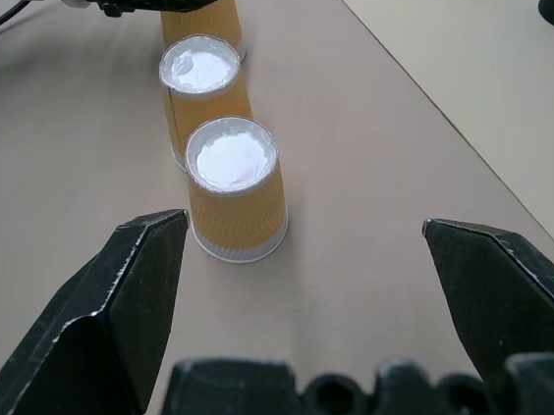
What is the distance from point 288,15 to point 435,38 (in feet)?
0.50

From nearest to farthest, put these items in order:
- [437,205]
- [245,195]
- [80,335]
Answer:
[80,335] < [245,195] < [437,205]

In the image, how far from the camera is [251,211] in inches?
8.74

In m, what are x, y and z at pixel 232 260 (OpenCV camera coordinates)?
(-0.030, 0.036, 0.267)

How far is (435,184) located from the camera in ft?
1.01

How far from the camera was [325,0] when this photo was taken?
419 millimetres

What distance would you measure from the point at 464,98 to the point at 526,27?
132 mm

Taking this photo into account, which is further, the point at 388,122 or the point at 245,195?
the point at 388,122

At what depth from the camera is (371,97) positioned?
1.159 ft

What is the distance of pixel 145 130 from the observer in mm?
329

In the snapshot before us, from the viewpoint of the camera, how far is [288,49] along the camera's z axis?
0.38 m

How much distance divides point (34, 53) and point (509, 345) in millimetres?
439

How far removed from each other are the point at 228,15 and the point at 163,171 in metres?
0.14

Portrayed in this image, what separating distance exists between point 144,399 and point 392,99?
33.8 centimetres

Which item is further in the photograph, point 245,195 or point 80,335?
point 245,195

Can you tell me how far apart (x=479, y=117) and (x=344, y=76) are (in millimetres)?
127

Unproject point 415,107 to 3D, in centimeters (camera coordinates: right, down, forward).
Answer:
(12.5, -9.0, 34.8)

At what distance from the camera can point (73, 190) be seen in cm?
30.1

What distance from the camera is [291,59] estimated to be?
374 mm

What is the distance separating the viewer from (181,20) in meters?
0.30

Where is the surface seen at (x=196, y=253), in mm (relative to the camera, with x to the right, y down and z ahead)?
(-56, 32, 276)

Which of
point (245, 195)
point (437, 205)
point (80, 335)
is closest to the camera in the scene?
point (80, 335)
